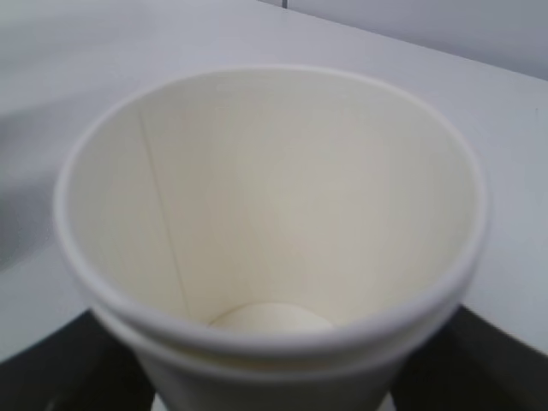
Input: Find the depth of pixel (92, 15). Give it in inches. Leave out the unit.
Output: 18.0
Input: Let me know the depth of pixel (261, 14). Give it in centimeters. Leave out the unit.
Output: 45.0
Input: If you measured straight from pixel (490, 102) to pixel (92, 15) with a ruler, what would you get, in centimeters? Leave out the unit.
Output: 40.4
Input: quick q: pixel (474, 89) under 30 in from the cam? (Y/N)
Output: Y
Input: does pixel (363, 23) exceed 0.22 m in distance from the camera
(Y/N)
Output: Y
